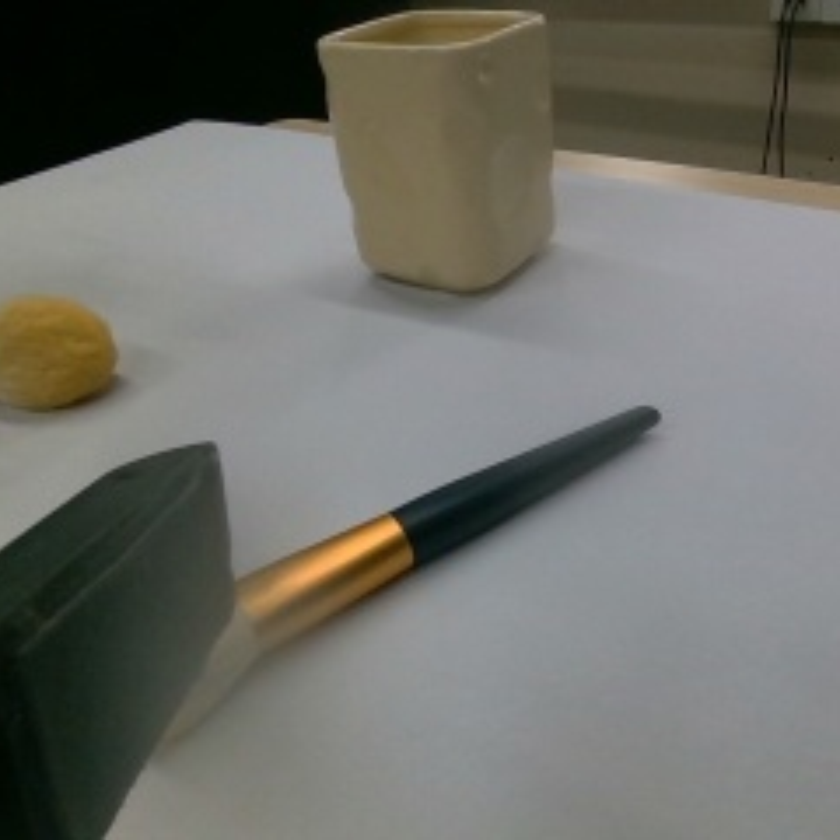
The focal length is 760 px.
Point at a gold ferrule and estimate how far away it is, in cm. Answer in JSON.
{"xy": [313, 582], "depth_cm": 20.1}
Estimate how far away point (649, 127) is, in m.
1.539
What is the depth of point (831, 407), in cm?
27.0
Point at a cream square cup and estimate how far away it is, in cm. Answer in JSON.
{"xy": [439, 75], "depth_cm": 29.5}
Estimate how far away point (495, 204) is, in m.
0.333
